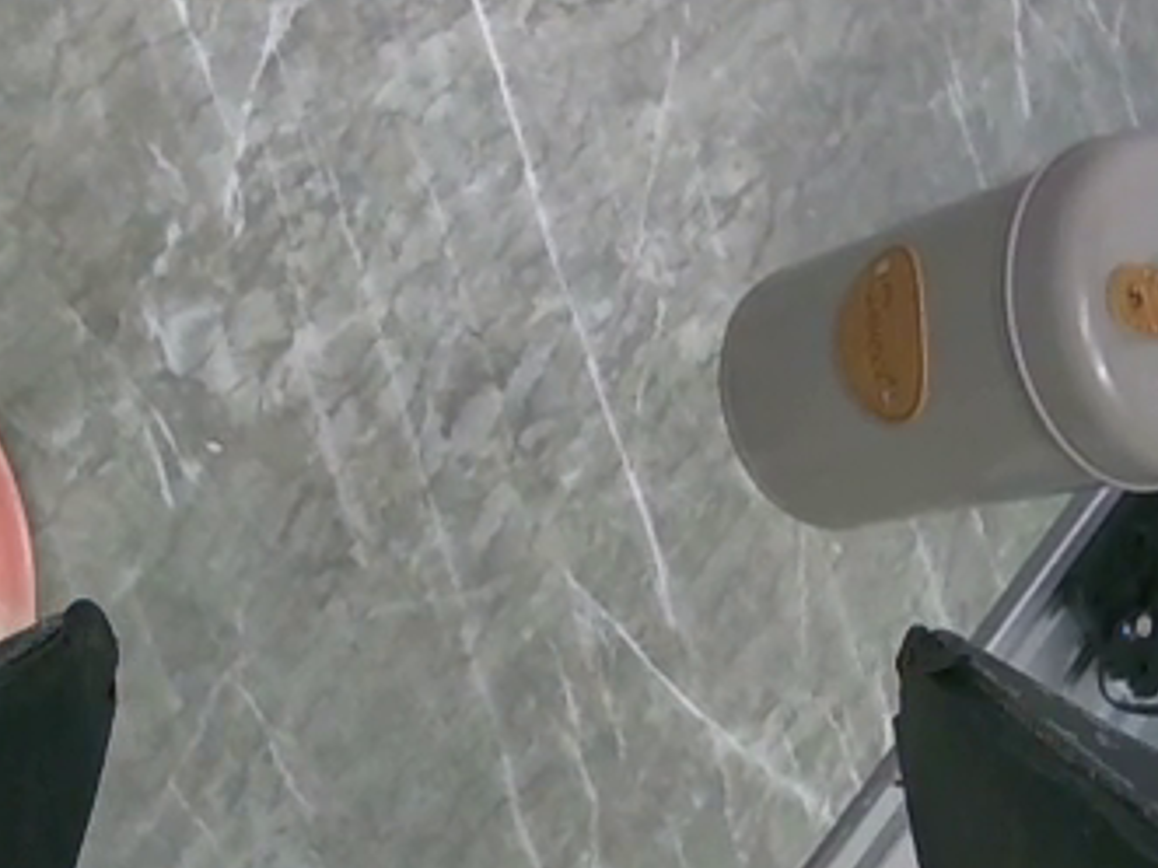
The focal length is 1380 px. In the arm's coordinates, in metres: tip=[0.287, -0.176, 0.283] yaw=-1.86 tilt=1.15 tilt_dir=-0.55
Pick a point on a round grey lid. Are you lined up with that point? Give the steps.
Round grey lid: at (1156, 411)
Where the gripper would land if lowered straight down: (50, 713)
Gap right in the image ≈ 0.267 m
Gap up in the image ≈ 0.088 m
Image right, in the arm's axes = (cos(yaw), sin(yaw)) = (cos(-1.86), sin(-1.86)) = (-0.285, -0.958)
Image up, in the arm's axes = (-sin(yaw), cos(yaw)) = (0.958, -0.285)
Move = gap right * image right + gap up * image up = 0.267 * (-0.285, -0.958) + 0.088 * (0.958, -0.285) = (0.008, -0.281) m
Goal = tip + move = (0.287, -0.176) + (0.008, -0.281) = (0.295, -0.457) m
Length of the move = sqrt(0.008^2 + (-0.281)^2) = 0.281 m
Lined up (within 0.02 m)? 0.281 >= 0.02, so no
